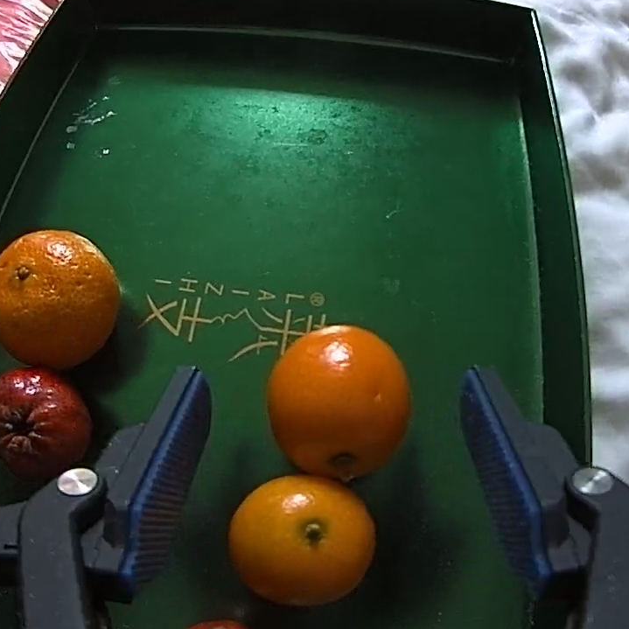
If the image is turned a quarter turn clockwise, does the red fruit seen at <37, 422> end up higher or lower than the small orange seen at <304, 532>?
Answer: Higher
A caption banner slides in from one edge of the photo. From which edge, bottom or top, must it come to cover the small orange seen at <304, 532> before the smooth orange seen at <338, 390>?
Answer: Bottom
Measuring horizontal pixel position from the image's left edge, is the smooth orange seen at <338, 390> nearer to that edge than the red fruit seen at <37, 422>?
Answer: No
